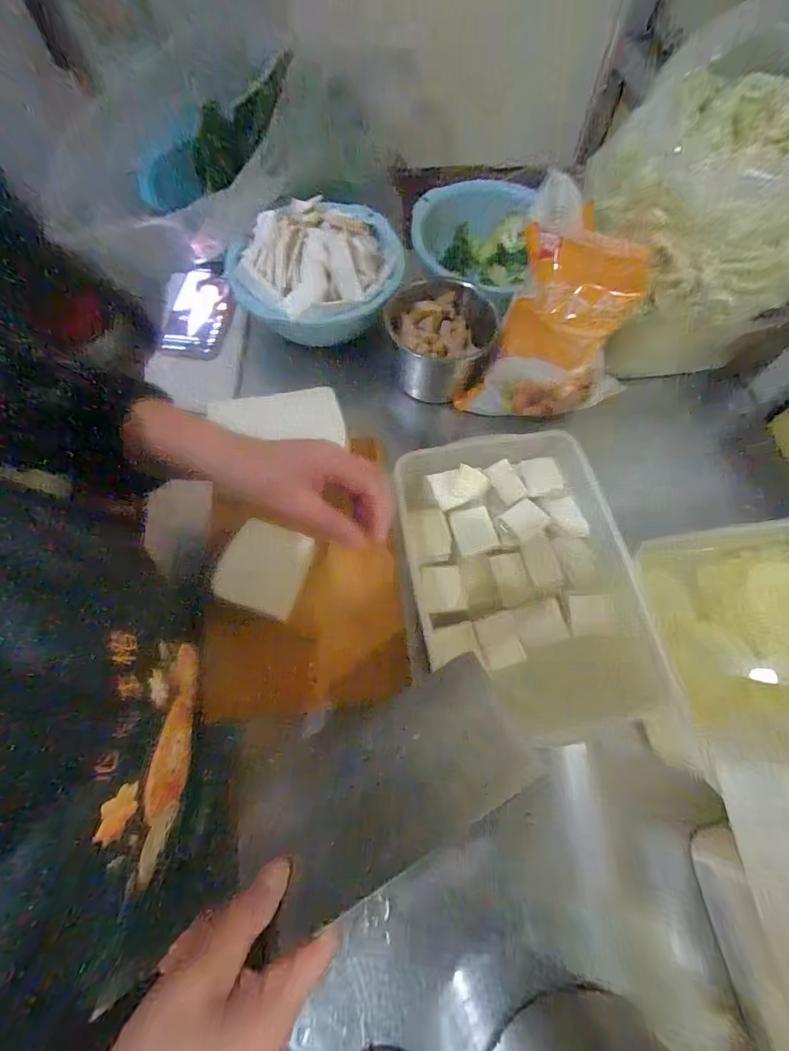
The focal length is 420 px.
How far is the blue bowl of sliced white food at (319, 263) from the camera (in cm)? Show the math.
Opposite edges: (225, 271), (404, 271)
Real size ≈ 22.8 cm
Size in pixels = 404 - 225 = 179 px
Depth = focal length × real size / size in pixels = 420 × 22.8 / 179 = 53.5 cm
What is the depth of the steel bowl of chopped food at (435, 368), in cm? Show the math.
Opposite edges: (439, 278), (439, 405)
Real size ≈ 16.4 cm
Size in pixels = 405 - 278 = 127 px
Depth = focal length × real size / size in pixels = 420 × 16.4 / 127 = 54.2 cm
